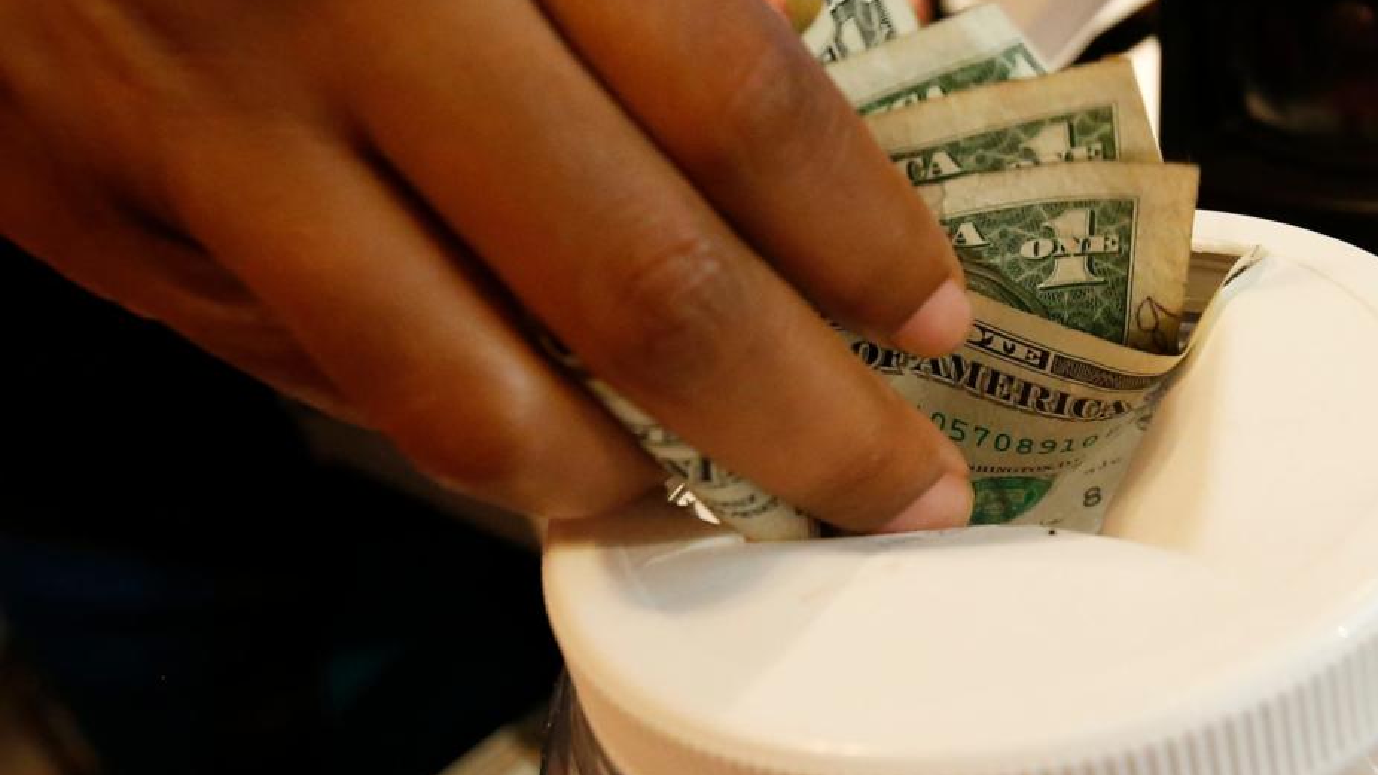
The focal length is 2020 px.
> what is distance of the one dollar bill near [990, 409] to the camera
around 272mm
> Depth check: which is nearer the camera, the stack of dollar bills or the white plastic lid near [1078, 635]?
the white plastic lid
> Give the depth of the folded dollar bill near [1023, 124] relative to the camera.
around 265mm
